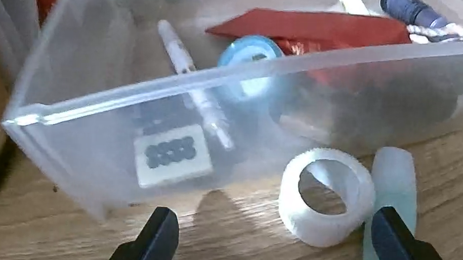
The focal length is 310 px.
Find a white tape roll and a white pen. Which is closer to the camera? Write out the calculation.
White tape roll: pixel (333, 167), depth ≈ 13.4 cm
White pen: pixel (181, 60), depth ≈ 16.8 cm
Compare the depths: 13.4 < 16.8
Closer to the camera: white tape roll
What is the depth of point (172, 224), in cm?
10.3
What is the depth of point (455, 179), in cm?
15.4
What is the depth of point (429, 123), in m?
0.153
